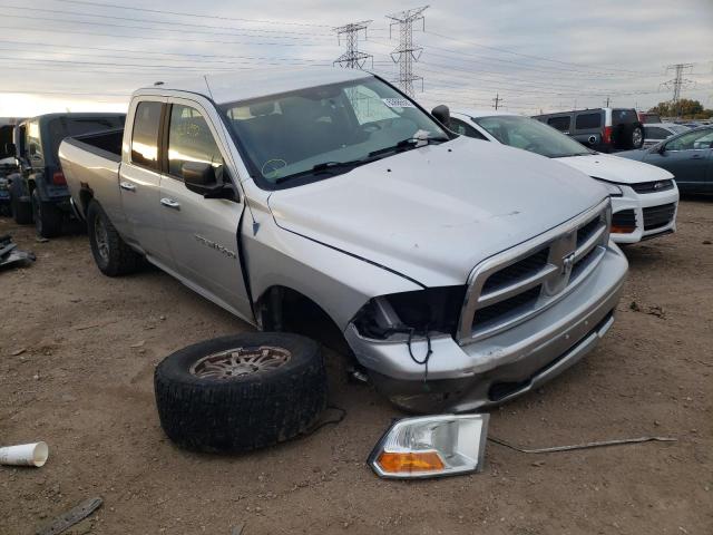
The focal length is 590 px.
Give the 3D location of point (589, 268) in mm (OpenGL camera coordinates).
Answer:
(1335, -3, -3398)

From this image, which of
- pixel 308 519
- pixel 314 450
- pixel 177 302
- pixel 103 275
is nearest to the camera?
pixel 308 519

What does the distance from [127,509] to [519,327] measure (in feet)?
6.53

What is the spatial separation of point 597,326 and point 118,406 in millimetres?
2867

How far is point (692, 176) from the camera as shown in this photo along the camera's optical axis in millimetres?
10320

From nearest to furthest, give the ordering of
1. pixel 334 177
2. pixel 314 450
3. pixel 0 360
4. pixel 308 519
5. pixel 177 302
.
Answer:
pixel 308 519
pixel 314 450
pixel 334 177
pixel 0 360
pixel 177 302

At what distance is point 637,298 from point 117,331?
4.40 metres

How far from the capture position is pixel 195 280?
4418 millimetres

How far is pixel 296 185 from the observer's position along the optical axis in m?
3.44

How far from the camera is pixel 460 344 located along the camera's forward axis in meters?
2.71

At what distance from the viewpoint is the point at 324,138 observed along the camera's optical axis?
12.8 ft

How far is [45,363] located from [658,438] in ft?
13.2

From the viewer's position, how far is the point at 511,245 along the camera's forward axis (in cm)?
272

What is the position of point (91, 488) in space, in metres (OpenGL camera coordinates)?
(-1.26, -1.05, -2.82)

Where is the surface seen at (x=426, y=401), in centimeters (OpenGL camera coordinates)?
(33, -63, -279)

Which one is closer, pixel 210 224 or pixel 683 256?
pixel 210 224

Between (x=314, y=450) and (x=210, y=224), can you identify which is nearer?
(x=314, y=450)

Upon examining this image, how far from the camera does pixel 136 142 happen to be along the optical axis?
197 inches

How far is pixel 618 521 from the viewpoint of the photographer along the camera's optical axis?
2.32 metres

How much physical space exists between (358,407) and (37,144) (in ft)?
26.9

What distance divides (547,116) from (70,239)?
555 inches

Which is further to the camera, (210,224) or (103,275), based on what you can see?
(103,275)

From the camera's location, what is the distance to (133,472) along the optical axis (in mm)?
2938
